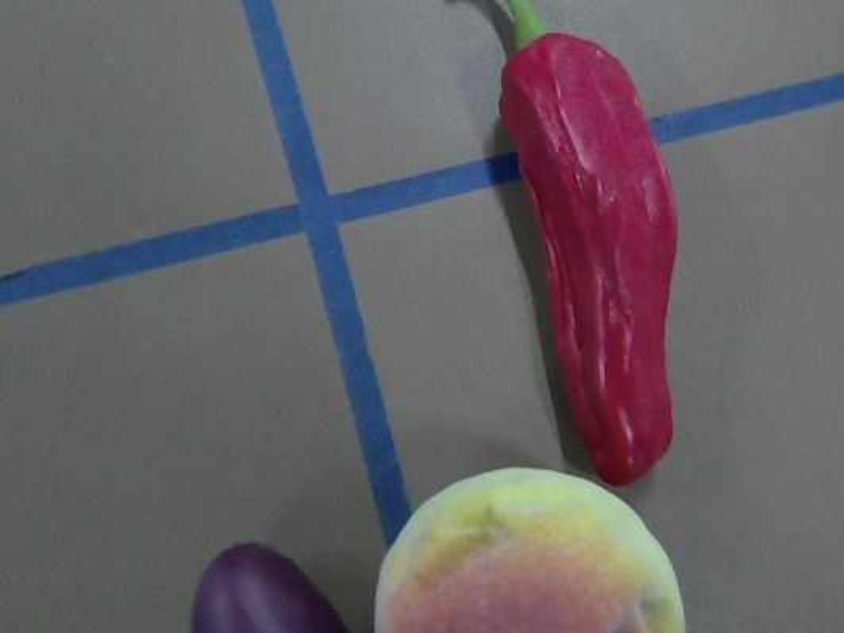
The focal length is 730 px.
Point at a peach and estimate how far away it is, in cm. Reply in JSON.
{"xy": [532, 584], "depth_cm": 15.7}
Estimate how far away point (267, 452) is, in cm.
22.0
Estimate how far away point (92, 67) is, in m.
0.24
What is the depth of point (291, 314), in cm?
22.9
